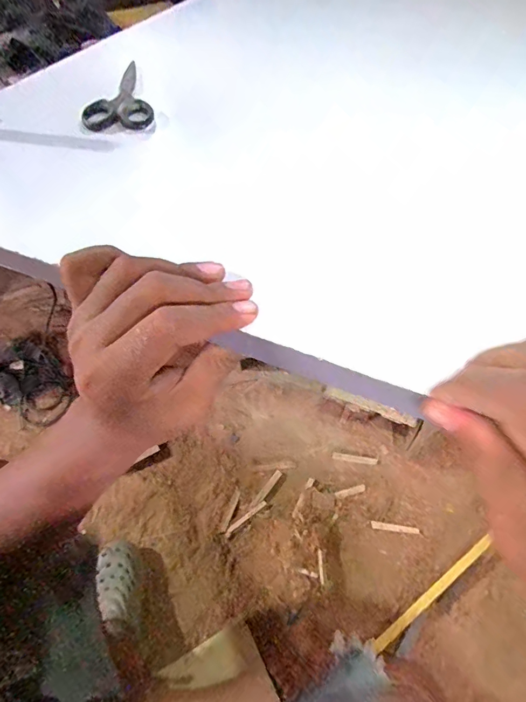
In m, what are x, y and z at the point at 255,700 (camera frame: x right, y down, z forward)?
(-0.013, 0.609, 0.713)

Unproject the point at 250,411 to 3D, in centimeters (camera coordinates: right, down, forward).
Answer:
(-3.1, 15.5, 105.9)

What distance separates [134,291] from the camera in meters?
0.210

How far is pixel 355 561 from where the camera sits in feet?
2.768

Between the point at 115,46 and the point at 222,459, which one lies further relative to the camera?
the point at 222,459

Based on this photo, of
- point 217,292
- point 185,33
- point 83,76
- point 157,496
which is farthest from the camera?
point 157,496

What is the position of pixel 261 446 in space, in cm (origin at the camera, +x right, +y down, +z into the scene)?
(-0.5, 23.5, 101.0)

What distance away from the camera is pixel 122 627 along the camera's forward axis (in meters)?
0.708

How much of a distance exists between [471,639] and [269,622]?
1.209 feet

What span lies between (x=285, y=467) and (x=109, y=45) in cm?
84.8

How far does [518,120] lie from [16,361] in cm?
158.1

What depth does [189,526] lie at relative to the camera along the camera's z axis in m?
0.898

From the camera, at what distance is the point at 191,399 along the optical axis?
23.9 centimetres

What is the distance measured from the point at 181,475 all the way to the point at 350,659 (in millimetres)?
519

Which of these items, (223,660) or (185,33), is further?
(223,660)

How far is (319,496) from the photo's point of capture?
0.936m

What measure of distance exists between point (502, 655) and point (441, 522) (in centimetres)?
23.5

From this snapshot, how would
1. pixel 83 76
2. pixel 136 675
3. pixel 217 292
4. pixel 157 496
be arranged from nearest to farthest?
pixel 217 292
pixel 83 76
pixel 136 675
pixel 157 496

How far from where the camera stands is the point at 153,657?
0.719 m

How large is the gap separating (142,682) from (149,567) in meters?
0.181

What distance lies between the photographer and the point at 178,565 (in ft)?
2.763

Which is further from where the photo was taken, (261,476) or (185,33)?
(261,476)

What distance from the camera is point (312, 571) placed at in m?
0.821
